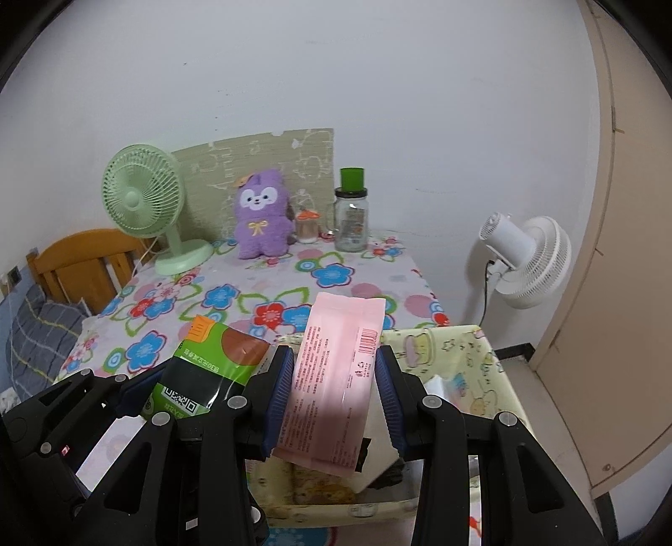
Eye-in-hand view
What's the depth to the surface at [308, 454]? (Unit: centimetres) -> 9.6
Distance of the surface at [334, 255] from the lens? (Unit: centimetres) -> 58.0
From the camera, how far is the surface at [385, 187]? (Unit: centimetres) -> 64.6
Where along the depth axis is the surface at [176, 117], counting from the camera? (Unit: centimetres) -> 48.6
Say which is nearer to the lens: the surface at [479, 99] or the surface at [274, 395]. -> surface at [274, 395]
